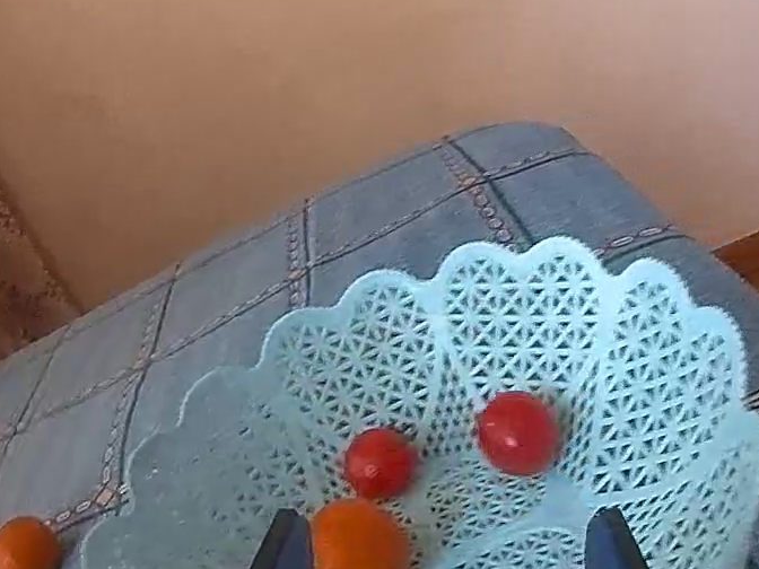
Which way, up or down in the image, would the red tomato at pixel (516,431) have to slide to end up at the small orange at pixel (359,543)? down
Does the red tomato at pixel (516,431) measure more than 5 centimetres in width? no
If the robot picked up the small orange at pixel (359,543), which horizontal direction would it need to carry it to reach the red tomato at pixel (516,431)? right
